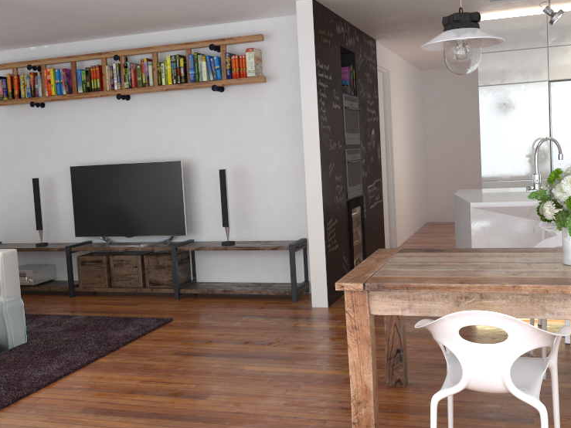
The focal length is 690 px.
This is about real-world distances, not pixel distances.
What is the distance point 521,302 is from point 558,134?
4.13 m

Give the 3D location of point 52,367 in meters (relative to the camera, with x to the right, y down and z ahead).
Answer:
(-1.47, 0.97, 4.36)

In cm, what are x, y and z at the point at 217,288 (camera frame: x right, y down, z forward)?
(-62, 68, 626)

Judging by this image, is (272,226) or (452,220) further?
(452,220)

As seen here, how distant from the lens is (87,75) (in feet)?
21.7

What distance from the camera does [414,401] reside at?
3496 mm

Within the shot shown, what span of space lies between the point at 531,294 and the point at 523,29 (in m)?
4.36

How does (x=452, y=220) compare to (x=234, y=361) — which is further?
(x=452, y=220)

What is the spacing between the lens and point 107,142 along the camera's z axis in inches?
269

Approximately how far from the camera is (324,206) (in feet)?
18.4

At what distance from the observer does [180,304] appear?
20.0ft

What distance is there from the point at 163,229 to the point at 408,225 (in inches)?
166

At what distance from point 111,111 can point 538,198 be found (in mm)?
4835

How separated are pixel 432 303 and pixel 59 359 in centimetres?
276

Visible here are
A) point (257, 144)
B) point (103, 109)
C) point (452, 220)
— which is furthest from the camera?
point (452, 220)

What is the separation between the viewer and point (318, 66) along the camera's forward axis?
5.54 meters

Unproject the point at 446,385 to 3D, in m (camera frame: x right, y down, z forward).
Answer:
(0.61, 0.65, 2.62)

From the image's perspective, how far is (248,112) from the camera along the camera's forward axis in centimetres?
630

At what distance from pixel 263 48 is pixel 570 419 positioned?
4176 mm

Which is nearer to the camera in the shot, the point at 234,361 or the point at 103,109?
the point at 234,361

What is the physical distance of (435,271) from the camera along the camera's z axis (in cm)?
304

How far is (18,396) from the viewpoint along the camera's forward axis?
3.86 m

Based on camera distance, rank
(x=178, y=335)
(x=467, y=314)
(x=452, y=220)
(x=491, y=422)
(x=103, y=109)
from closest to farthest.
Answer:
1. (x=467, y=314)
2. (x=491, y=422)
3. (x=178, y=335)
4. (x=103, y=109)
5. (x=452, y=220)
